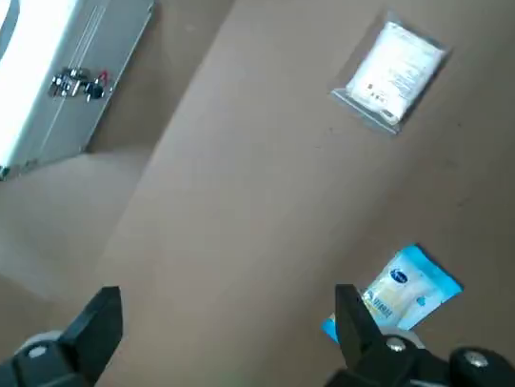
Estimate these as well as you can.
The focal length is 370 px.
Input: Is it the blue-and-white cotton swabs or the box at (31, 72) that is farther from the gripper's fingertips?
(A) the blue-and-white cotton swabs (B) the box
Output: (A) the blue-and-white cotton swabs
Input: Select left or right: which side of the hand is the white gauze on in the photo?
(A) right (B) left
Output: (A) right
Input: The white gauze won't move. To reach it, does the blue-and-white cotton swabs go up or down in the image?
(A) down (B) up
Output: (B) up
